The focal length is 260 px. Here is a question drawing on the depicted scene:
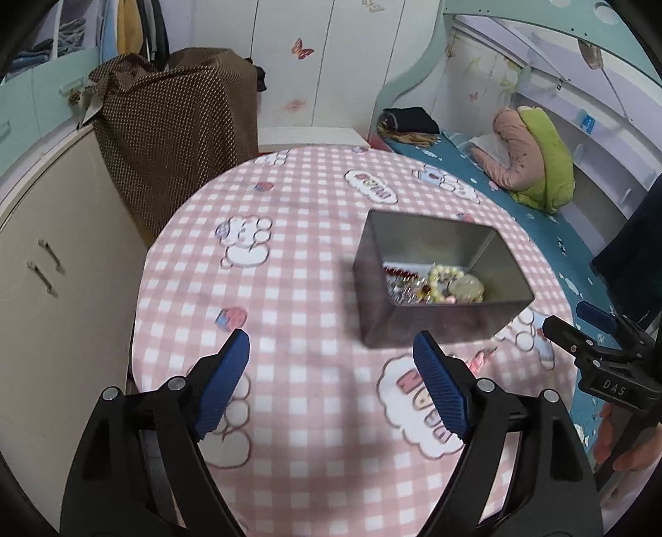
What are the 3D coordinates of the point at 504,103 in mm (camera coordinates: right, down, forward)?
(1367, -1287, 1344)

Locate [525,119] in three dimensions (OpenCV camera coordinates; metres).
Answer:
(1.137, -0.862, 0.968)

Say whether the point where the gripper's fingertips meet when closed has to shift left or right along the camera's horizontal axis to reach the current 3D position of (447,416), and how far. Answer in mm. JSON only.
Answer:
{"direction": "right", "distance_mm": 40}

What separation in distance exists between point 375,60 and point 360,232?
143.7cm

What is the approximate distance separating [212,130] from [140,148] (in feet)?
0.880

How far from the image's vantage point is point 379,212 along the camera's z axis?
20.8 cm

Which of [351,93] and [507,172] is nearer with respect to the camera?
[507,172]

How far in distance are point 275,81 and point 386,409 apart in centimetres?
152.4

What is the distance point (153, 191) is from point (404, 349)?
921 millimetres

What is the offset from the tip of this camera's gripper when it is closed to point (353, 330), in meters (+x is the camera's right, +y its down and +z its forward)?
(0.019, 0.019, 0.076)

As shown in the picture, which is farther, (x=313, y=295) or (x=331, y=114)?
(x=331, y=114)

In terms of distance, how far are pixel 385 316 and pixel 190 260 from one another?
0.635 ft

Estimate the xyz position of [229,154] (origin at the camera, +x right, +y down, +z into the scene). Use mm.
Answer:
(-311, -342, 681)

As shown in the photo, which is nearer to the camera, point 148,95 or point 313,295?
point 313,295

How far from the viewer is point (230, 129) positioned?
62.9 cm

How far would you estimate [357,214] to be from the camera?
1.024 ft

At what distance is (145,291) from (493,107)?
2237 millimetres

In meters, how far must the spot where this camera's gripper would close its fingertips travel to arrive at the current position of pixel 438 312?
0.077

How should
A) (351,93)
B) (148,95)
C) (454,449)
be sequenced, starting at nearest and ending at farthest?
(454,449), (148,95), (351,93)

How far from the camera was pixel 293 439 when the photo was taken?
0.142 m

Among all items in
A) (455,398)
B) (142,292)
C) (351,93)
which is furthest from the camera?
(351,93)

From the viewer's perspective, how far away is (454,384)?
7.2 centimetres

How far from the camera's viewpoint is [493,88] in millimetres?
1246

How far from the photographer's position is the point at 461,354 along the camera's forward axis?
201 mm

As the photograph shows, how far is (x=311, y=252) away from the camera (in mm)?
258

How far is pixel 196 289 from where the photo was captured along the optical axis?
0.208 meters

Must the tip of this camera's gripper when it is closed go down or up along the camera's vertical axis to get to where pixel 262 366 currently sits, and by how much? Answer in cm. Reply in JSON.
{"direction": "down", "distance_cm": 4.1}
